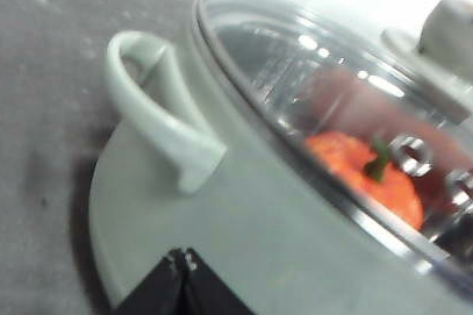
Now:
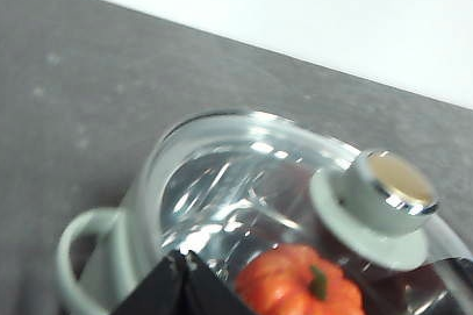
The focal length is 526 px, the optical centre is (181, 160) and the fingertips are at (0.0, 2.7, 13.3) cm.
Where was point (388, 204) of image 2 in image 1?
out of view
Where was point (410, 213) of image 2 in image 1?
out of view
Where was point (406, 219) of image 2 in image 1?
out of view
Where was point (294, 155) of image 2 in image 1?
[336, 54]
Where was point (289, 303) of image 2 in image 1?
[348, 177]
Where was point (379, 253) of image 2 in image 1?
[468, 100]
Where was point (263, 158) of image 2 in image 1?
[308, 54]
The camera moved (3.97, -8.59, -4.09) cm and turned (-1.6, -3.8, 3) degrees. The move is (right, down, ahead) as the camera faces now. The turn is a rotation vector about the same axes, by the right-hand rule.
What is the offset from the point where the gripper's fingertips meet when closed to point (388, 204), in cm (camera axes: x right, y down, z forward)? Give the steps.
Same point in image 1: out of view, so can't triangulate
Depth ~ 25.4 cm
Right of the camera = (x - centre x) * depth / focal length = (388 - 181) * 25.4 / 526 = 10.0 cm
Down from the camera = (y - centre y) * depth / focal length = (204 - 160) * 25.4 / 526 = 2.1 cm
From the fingertips = (right, down, depth) - fingertips = (10.0, 2.1, 25.4) - (0.0, 2.7, 13.3) = (10.0, -0.6, 12.1) cm
Between the fingers? no
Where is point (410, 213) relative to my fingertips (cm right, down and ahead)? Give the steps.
Same point in image 1: out of view, so can't triangulate
Depth ~ 25.4 cm
Right of the camera = (x - centre x) * depth / focal length = (410 - 181) * 25.4 / 526 = 11.1 cm
Down from the camera = (y - centre y) * depth / focal length = (213 - 160) * 25.4 / 526 = 2.6 cm
From the fingertips = (right, down, depth) - fingertips = (11.1, 2.6, 25.4) - (0.0, 2.7, 13.3) = (11.1, -0.1, 12.1) cm
Between the fingers? no
